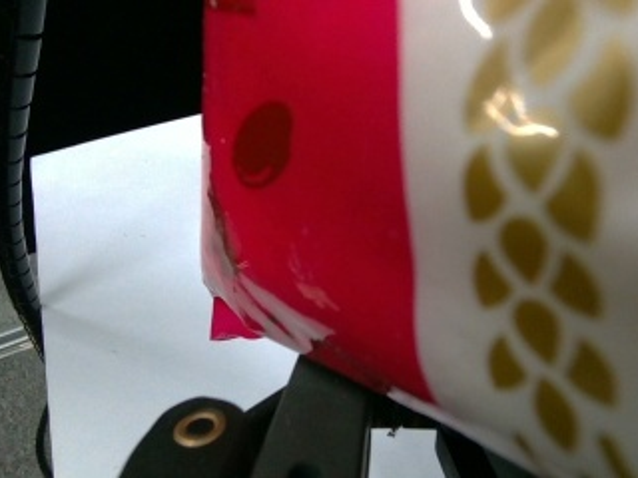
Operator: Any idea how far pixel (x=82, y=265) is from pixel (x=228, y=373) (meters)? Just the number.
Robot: 0.124
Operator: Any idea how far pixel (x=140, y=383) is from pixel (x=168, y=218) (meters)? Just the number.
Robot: 0.121
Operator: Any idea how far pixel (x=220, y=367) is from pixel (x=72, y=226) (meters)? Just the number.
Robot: 0.162
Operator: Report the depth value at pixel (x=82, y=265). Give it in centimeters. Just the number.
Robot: 25.7
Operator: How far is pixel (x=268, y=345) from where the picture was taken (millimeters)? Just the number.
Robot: 203
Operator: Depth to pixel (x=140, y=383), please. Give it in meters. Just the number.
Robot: 0.195
